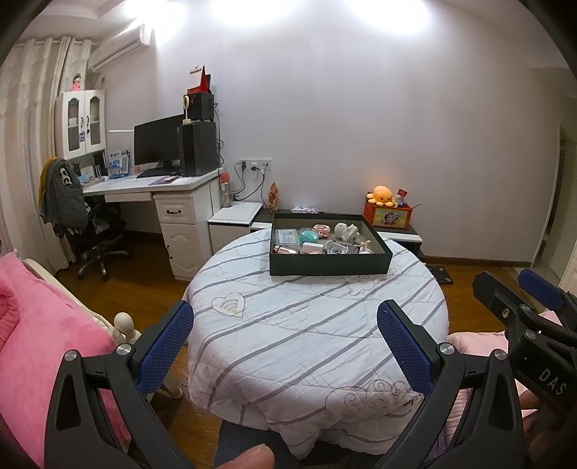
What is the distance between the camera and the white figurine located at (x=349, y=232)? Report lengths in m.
It's roughly 0.581 m from the lens.
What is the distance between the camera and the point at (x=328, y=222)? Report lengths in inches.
Around 26.4 in.
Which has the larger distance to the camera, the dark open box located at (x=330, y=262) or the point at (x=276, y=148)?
The point at (x=276, y=148), I'd say.
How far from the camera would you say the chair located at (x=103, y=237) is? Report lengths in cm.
Depth: 142.5 cm.
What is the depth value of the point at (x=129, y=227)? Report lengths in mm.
Estimated at 2084 mm.
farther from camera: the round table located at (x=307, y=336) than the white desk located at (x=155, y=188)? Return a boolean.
false
